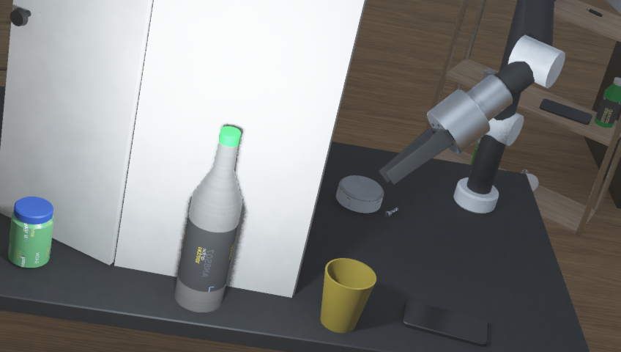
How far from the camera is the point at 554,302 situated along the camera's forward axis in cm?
208.8

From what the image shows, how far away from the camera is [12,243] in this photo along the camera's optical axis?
1846mm

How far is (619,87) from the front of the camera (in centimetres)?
353.0

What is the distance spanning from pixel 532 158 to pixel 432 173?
169.4 cm

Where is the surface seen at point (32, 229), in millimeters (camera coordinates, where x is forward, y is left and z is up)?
(1823, 420, -81)

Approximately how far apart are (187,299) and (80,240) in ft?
0.68

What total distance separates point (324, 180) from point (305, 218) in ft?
1.39

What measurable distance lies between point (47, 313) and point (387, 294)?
0.56 m

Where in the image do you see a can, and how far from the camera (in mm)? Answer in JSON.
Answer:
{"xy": [359, 194], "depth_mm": 2197}

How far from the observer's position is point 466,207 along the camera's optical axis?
90.23 inches

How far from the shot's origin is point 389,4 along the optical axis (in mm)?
4953

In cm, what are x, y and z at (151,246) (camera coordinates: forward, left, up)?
(189.8, 25.1, -11.0)

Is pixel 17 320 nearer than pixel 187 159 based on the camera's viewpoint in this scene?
No

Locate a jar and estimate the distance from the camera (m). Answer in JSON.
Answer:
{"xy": [31, 232], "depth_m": 1.826}

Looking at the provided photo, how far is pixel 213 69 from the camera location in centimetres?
174.2

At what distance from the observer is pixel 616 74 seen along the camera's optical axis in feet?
13.19

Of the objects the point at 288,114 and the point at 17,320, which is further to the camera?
the point at 17,320

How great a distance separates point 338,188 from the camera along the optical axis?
221.9cm
